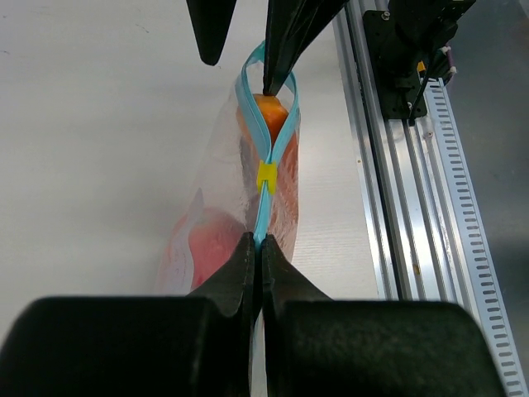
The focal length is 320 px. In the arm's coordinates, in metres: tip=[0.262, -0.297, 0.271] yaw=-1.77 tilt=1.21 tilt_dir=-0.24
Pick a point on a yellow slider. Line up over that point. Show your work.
Yellow slider: at (266, 175)
Going straight down, the gripper lands at: (261, 243)
Offset right in the picture ≈ 0.001 m
Offset up in the picture ≈ 0.030 m
Picture right, in the arm's axes = (cos(yaw), sin(yaw)) = (cos(-1.77), sin(-1.77)) = (-0.198, -0.980)
Picture up, in the arm's axes = (-sin(yaw), cos(yaw)) = (0.980, -0.198)
Move = offset right * picture right + offset up * picture up = 0.001 * (-0.198, -0.980) + 0.030 * (0.980, -0.198) = (0.029, -0.007) m
New position = tip + move = (0.262, -0.297) + (0.029, -0.007) = (0.291, -0.304) m
Length of the move = sqrt(0.029^2 + (-0.007)^2) = 0.030 m
Lined up already (within 0.02 m)? 0.030 >= 0.02, so no
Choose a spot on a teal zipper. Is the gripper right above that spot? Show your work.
Teal zipper: at (263, 207)
Going straight down, the gripper lands at: (261, 243)
Offset right in the picture ≈ -0.001 m
Offset up in the picture ≈ 0.014 m
Picture right, in the arm's axes = (cos(yaw), sin(yaw)) = (cos(-1.77), sin(-1.77)) = (-0.198, -0.980)
Picture up, in the arm's axes = (-sin(yaw), cos(yaw)) = (0.980, -0.198)
Move = offset right * picture right + offset up * picture up = -0.001 * (-0.198, -0.980) + 0.014 * (0.980, -0.198) = (0.014, -0.002) m
New position = tip + move = (0.262, -0.297) + (0.014, -0.002) = (0.276, -0.299) m
Length of the move = sqrt(0.014^2 + (-0.002)^2) = 0.014 m
Lined up (within 0.02 m)? 0.014 < 0.02, so yes
